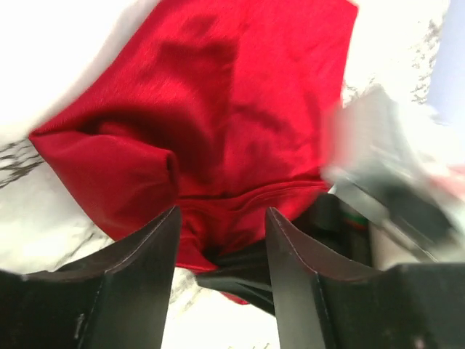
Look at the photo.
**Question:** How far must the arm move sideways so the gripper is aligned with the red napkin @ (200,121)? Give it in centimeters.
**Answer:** 1.5 cm left.

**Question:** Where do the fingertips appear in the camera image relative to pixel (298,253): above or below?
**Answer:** Above.

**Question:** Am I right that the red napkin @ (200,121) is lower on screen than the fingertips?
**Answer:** No.

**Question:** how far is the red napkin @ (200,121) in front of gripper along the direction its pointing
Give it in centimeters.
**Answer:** 6.0 cm.

